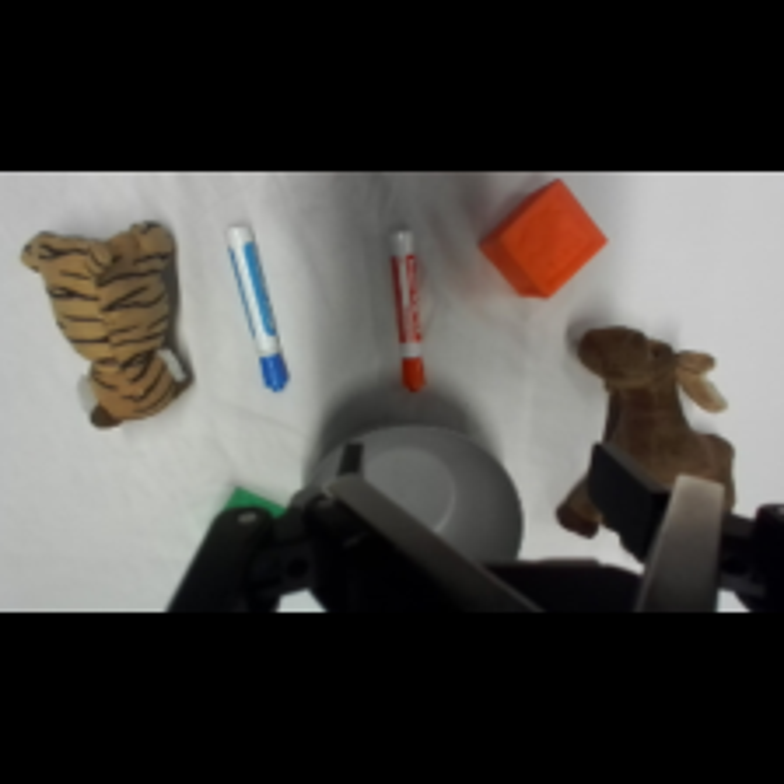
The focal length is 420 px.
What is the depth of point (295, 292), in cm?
32.9
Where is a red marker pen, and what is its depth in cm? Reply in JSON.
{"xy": [407, 316], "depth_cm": 32.3}
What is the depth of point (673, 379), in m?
0.309
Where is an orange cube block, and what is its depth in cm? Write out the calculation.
Location: (544, 239)
Edges: (516, 211), (571, 274)
Size in pixels = √((571 - 516)² + (274 - 211)²) = 84 px
Physical size ≈ 5.7 cm
Distance = focal length · physical size / size in pixels = 420 · 5.7 / 84 = 28.5 cm
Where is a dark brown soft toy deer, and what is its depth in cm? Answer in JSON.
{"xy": [649, 425], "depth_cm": 31.8}
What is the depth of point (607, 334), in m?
0.303
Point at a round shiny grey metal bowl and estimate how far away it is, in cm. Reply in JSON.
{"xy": [421, 488], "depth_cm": 37.0}
